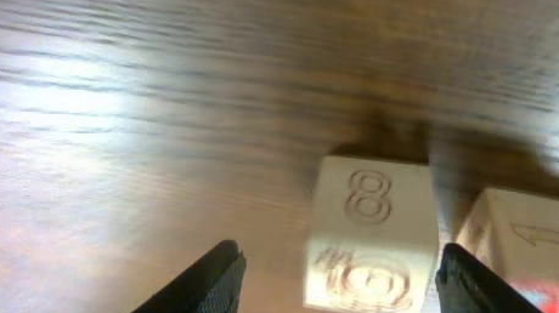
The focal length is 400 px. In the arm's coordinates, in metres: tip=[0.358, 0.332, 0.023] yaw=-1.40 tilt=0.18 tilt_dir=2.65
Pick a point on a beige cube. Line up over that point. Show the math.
Beige cube: pixel (371, 234)
Where the gripper would land: (337, 262)
Gap right in the picture ≈ 0.008 m
Gap up in the picture ≈ 0.009 m
Picture right, in the arm's axes = (cos(yaw), sin(yaw)) = (cos(-1.40), sin(-1.40)) = (0.170, -0.985)
Picture up, in the arm's axes = (-sin(yaw), cos(yaw)) = (0.985, 0.170)
Move = gap right × picture right + gap up × picture up = 0.008 × (0.170, -0.985) + 0.009 × (0.985, 0.170) = (0.010, -0.006) m
Target = tip + move = (0.358, 0.332) + (0.010, -0.006) = (0.368, 0.326) m
Length of the move = √(0.010² + (-0.006)²) = 0.012 m
Lined up before the move (within 0.02 m)? 0.012 < 0.02, so yes
